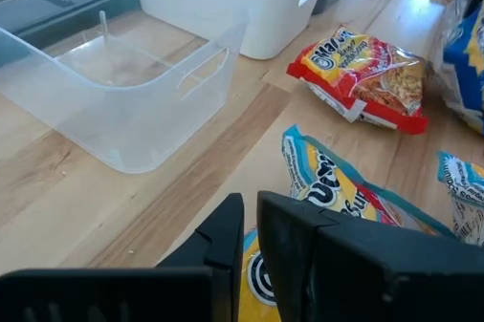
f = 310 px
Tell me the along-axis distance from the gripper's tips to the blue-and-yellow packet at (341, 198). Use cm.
3.1 centimeters
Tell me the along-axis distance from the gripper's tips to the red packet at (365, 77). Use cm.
17.8 centimeters
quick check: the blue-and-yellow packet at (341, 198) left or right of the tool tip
Right
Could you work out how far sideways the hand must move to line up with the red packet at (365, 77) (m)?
0.116 meters right
